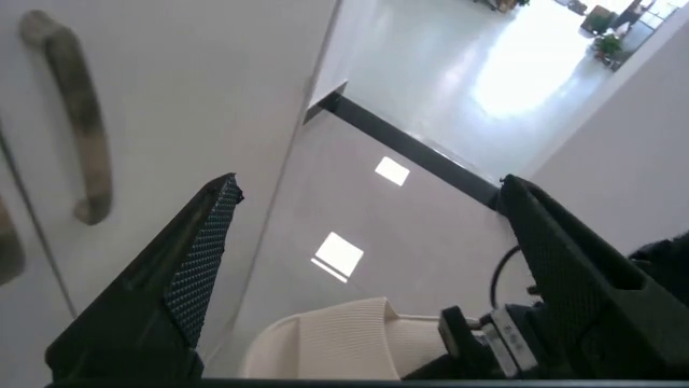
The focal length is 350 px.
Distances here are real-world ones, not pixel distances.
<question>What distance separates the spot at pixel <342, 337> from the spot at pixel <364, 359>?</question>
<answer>2.5 cm.</answer>
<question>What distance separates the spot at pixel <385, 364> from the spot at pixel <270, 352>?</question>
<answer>10.8 cm.</answer>
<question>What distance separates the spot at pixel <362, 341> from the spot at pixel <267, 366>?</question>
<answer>9.1 cm.</answer>
